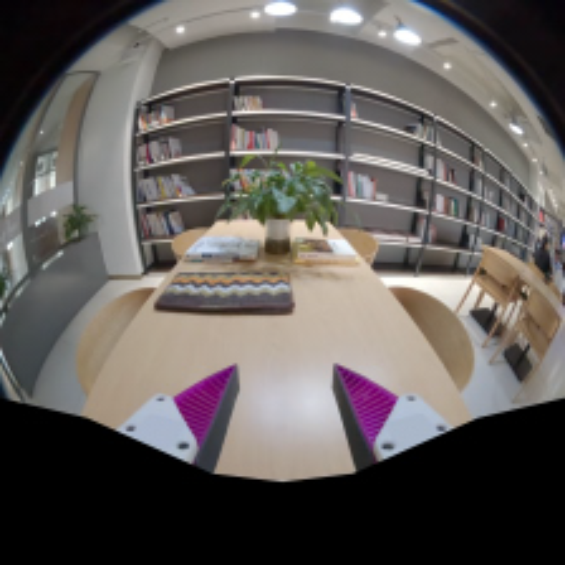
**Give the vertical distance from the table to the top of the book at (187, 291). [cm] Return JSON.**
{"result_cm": 2.0}

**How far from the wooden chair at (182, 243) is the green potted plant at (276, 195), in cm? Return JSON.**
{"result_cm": 72.4}

